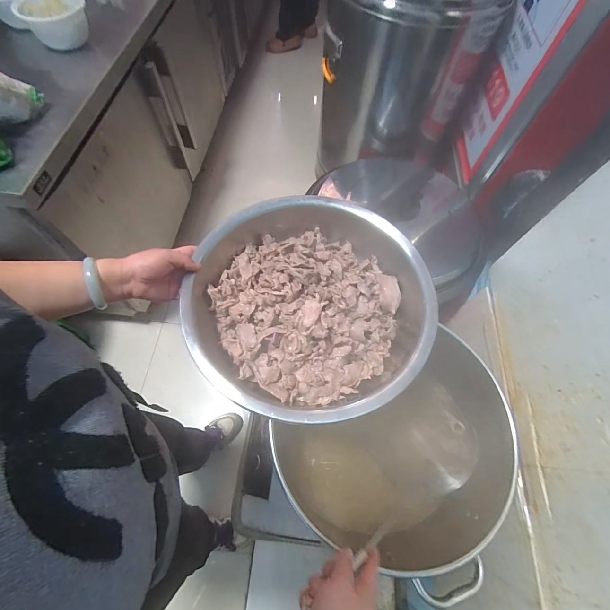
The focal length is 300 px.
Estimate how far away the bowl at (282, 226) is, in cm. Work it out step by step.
Endpoints: (178, 309), (437, 309)
Actual size ≈ 42.4 cm
Size in the image = 437 - 178 = 259 px
Depth = focal length · actual size / size in the image = 300 · 42.4 / 259 = 49.1 cm
